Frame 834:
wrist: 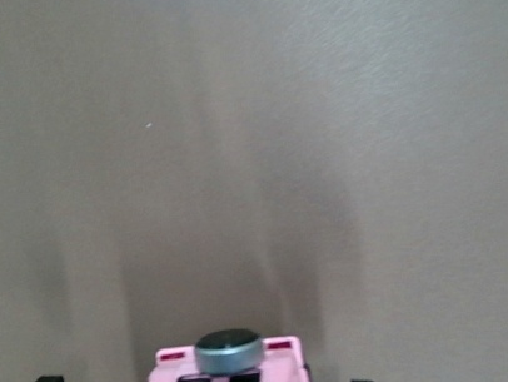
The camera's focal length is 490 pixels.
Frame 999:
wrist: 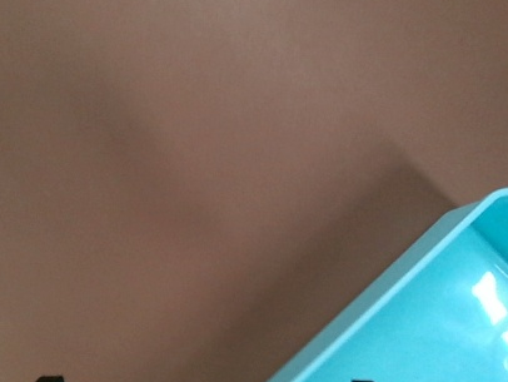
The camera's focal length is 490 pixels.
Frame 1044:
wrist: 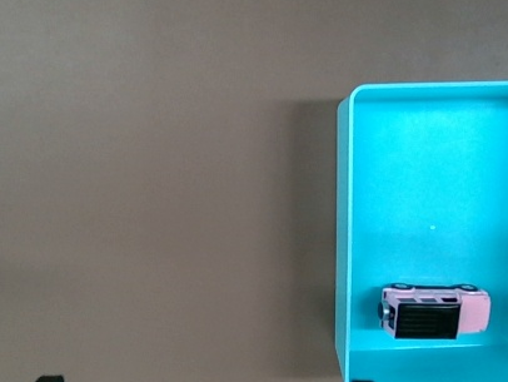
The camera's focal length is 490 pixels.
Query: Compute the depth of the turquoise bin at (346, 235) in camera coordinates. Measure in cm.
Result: 47.0 centimetres
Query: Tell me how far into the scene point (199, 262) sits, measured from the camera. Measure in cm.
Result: 56.4 centimetres
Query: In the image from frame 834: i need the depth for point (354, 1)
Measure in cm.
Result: 17.7 centimetres
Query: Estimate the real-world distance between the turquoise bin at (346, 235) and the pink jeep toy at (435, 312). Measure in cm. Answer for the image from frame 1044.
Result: 14.9 centimetres
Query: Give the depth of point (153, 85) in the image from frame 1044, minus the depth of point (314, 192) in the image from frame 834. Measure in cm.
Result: 35.5 centimetres
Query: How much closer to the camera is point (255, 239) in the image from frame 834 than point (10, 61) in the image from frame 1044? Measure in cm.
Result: 34.5 centimetres
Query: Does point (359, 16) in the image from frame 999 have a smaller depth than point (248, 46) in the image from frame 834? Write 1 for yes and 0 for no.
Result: 0
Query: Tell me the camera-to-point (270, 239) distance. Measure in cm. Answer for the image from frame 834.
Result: 17.7 centimetres
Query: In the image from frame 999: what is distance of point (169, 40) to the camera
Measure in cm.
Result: 38.6 centimetres
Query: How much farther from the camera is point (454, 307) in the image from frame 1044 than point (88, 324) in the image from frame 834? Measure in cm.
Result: 34.0 centimetres
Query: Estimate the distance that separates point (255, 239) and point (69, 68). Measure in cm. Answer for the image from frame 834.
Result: 9.5 centimetres
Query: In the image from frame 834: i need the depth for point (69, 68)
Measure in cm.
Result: 18.2 centimetres
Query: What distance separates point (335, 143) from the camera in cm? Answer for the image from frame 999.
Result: 36.8 centimetres
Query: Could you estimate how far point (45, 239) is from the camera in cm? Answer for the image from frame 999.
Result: 39.5 centimetres
